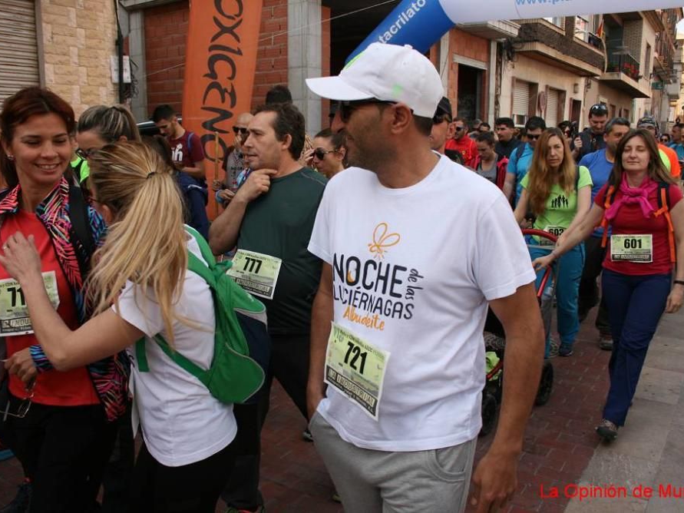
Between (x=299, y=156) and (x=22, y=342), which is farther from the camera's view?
(x=299, y=156)

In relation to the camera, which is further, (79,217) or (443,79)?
(443,79)

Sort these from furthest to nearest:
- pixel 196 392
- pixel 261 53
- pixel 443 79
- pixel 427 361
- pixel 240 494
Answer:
1. pixel 443 79
2. pixel 261 53
3. pixel 240 494
4. pixel 196 392
5. pixel 427 361

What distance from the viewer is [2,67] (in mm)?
8060

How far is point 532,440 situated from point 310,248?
2.62m

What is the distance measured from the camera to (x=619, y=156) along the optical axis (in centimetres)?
408

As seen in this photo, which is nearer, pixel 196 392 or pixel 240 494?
pixel 196 392

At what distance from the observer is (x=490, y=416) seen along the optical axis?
405cm

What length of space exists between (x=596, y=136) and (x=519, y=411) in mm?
6946

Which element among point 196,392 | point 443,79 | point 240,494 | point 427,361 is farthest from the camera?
point 443,79

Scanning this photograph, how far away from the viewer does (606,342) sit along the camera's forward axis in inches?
230

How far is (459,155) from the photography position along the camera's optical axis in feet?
18.2

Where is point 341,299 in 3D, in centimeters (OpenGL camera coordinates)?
(0, -14, -191)

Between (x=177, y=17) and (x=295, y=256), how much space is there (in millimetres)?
8951

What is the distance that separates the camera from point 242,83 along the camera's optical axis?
231 inches

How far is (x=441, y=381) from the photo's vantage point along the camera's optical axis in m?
1.71

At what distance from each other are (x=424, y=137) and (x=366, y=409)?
2.68 ft

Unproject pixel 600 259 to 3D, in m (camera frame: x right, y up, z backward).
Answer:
(2.56, -0.03, -6.04)

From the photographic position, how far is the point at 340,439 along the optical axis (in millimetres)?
1906

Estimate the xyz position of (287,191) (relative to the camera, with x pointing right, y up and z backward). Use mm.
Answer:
(-274, 326, -3057)

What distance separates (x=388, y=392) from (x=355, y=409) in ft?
0.49

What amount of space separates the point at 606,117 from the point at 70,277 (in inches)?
285

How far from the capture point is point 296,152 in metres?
3.18
